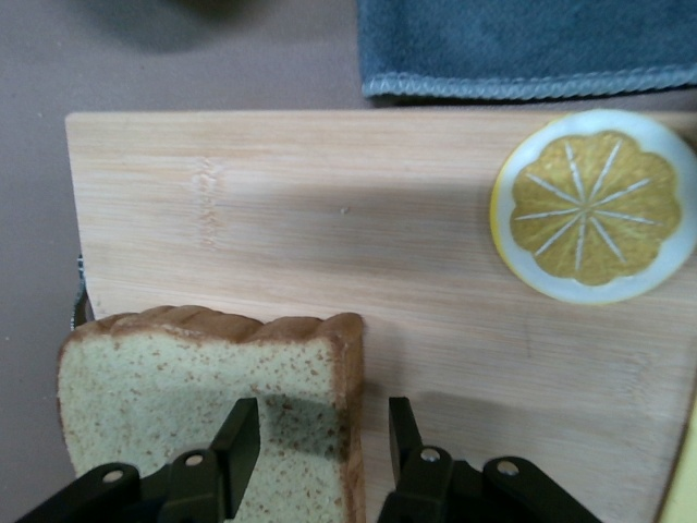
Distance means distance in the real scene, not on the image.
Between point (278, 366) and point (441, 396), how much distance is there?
0.203 feet

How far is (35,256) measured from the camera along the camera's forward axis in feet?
0.70

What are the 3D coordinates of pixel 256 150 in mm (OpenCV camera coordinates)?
(-35, -42, 157)

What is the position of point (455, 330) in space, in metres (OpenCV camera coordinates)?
(0.037, 0.024, 0.151)

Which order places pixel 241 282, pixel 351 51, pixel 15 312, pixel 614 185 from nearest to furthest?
pixel 614 185 < pixel 351 51 < pixel 241 282 < pixel 15 312

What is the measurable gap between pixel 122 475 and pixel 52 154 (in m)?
0.16

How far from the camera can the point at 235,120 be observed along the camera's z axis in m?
0.16

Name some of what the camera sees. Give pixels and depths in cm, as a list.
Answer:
- slice [186,376]: 16.8 cm
- board [328,218]: 15.5 cm

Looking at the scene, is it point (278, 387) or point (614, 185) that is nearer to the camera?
point (614, 185)

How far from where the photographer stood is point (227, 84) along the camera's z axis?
0.539 feet

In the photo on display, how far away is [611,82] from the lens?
12.7 cm

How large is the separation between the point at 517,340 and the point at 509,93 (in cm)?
8.2

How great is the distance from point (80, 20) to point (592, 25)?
0.20 metres

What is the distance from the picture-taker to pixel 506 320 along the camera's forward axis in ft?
0.47

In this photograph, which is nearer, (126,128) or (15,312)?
(126,128)

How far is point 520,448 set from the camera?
0.504ft

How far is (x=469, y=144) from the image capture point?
0.446 ft

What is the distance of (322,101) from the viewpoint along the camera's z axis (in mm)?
156
